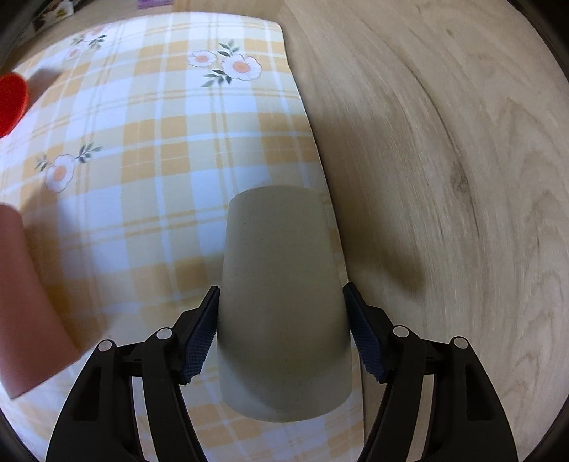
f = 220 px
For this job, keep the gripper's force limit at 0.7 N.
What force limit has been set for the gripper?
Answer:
The gripper's force limit is 0.7 N.
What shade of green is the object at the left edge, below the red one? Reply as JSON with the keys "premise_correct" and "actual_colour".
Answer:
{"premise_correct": false, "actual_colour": "pink"}
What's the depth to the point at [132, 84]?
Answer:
Approximately 11.2 centimeters.
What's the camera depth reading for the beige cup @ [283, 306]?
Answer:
Approximately 7.8 centimeters.
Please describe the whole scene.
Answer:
A greyish-beige cup sits between two black gripper fingers, above a pale checked cloth with small flowers on it. A pink cup-like object and part of a red object are at the left edge. A light wood-grain surface is on the right.
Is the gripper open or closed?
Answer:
Partly open, around a cup
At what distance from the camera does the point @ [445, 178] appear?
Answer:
Approximately 8.0 centimeters.
